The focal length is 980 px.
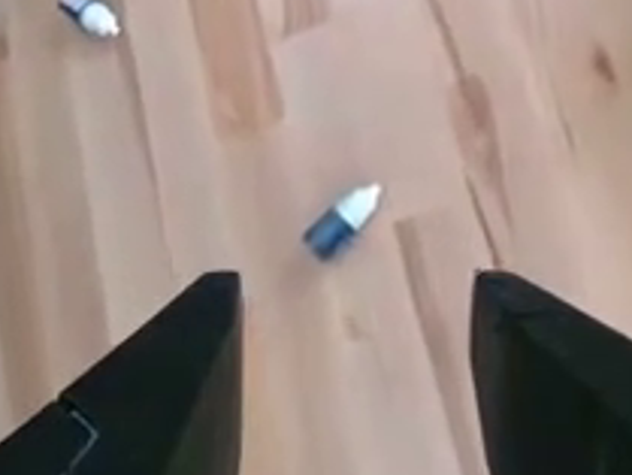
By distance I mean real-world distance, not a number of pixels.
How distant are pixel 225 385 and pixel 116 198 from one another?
51.6 cm

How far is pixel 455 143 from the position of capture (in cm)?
52.4

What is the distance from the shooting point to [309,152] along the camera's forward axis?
55.2 cm

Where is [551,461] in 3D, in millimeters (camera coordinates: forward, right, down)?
(93, 21, 20)

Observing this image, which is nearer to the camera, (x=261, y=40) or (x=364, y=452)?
(x=364, y=452)

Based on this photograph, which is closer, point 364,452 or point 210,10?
point 364,452

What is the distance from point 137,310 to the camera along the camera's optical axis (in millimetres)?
568

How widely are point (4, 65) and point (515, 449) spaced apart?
607 millimetres

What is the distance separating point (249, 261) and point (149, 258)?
64 millimetres

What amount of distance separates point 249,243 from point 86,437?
484mm

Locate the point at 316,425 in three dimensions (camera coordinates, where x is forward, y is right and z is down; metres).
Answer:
(0.516, -0.001, 0.095)

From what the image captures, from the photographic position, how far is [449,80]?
20.98 inches

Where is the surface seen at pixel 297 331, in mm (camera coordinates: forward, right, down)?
(531, -10, 49)

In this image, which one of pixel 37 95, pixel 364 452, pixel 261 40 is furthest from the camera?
pixel 37 95

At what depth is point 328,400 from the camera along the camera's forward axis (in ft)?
1.70

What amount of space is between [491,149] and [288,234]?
0.12 meters

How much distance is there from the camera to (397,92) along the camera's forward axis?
1.780 ft

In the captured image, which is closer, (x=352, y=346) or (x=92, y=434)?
(x=92, y=434)

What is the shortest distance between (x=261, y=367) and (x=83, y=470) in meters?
0.47

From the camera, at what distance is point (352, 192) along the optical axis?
0.53 meters

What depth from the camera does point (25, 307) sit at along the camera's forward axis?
0.59 meters

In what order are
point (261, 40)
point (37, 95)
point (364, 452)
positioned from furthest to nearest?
point (37, 95)
point (261, 40)
point (364, 452)

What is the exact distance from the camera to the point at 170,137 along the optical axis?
1.926ft
